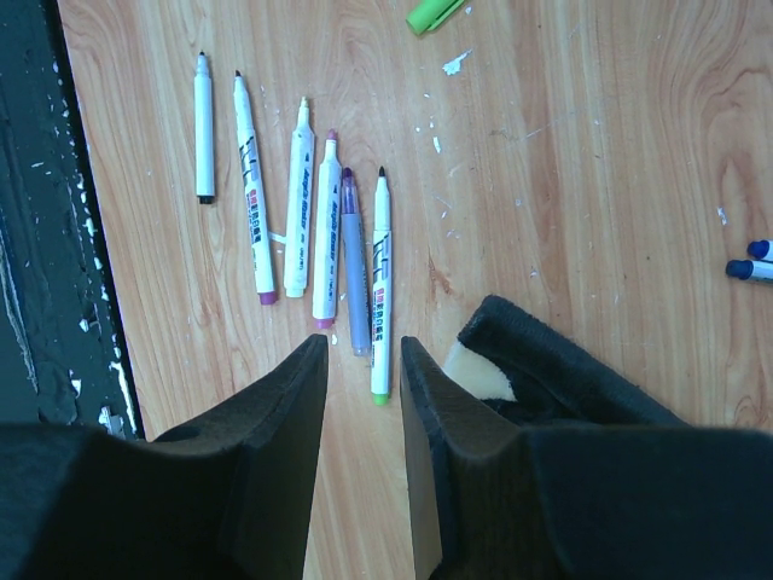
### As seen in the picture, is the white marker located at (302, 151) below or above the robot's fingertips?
Above

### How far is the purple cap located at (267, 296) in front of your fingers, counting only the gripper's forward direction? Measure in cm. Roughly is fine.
9 centimetres

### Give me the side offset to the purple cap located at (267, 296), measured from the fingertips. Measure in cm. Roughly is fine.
Left 6 centimetres

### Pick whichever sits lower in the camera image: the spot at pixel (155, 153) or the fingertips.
The fingertips

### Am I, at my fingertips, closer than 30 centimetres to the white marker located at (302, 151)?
Yes

